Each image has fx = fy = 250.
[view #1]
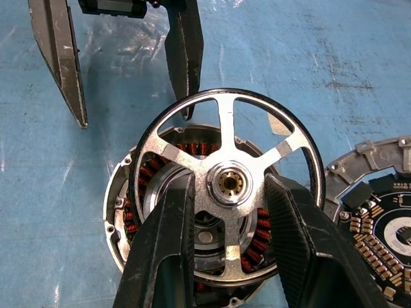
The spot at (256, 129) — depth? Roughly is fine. about 19 cm
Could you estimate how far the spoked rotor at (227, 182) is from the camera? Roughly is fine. about 10 cm
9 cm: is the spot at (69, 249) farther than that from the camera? yes
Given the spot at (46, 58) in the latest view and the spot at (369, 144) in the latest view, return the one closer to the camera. the spot at (46, 58) in the latest view
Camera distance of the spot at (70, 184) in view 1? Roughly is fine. about 15 cm
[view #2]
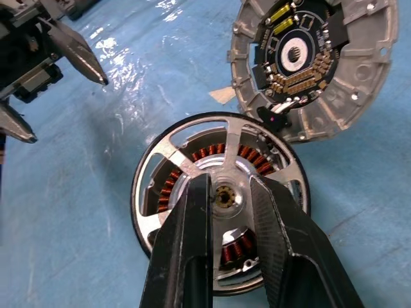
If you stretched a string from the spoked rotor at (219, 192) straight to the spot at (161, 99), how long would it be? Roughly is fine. about 18 cm
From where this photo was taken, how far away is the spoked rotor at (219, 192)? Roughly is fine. about 11 cm
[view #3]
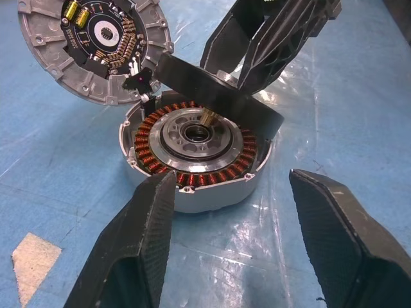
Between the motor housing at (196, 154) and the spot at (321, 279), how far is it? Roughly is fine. about 8 cm
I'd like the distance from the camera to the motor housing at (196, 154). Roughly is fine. about 14 cm
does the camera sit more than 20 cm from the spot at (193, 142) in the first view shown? no
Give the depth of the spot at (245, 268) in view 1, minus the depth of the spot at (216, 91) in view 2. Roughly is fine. -14 cm
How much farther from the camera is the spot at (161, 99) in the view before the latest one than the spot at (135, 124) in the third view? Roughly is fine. 11 cm
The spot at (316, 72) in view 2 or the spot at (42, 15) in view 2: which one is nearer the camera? the spot at (316, 72) in view 2
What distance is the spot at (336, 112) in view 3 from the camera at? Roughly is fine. about 22 cm
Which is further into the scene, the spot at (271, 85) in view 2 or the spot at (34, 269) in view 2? the spot at (34, 269) in view 2
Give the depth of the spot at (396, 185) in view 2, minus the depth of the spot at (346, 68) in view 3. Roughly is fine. -14 cm
